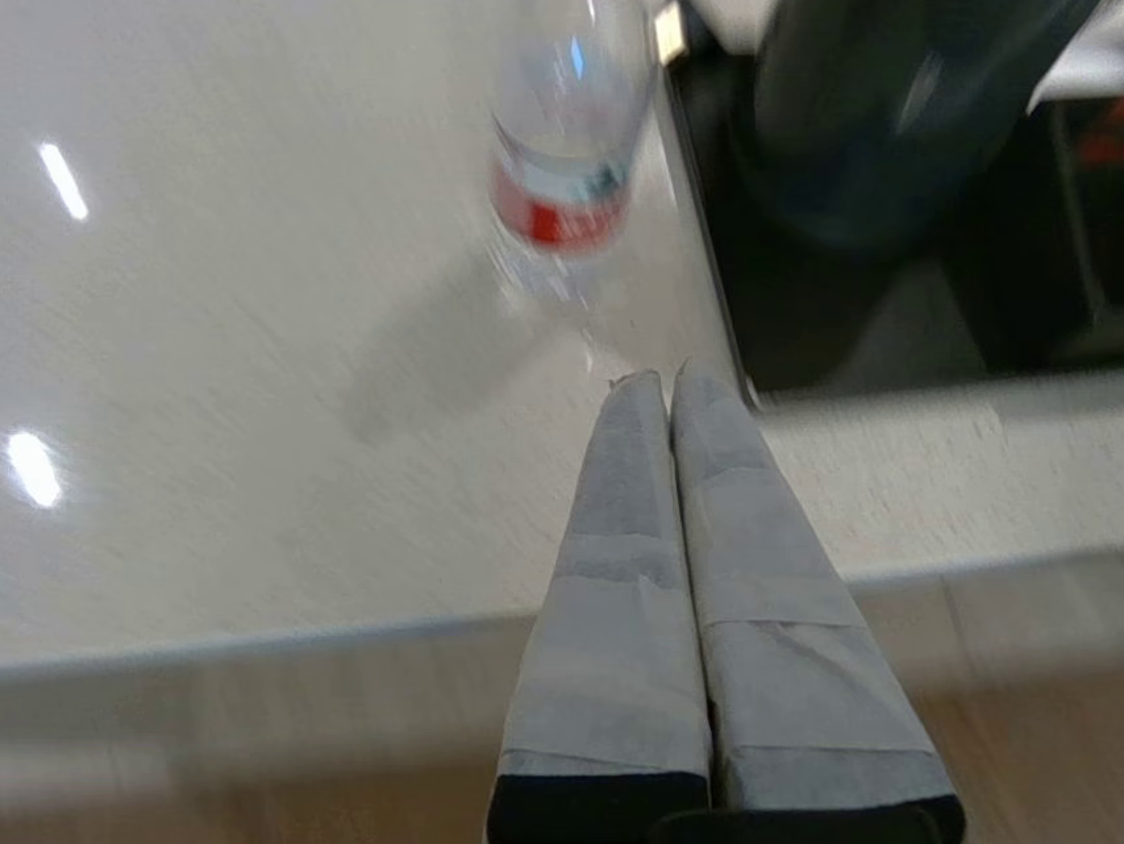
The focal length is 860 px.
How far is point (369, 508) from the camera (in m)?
0.405
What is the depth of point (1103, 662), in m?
1.309
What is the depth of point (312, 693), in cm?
113.6
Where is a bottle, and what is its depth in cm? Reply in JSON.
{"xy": [578, 58], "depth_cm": 31.5}
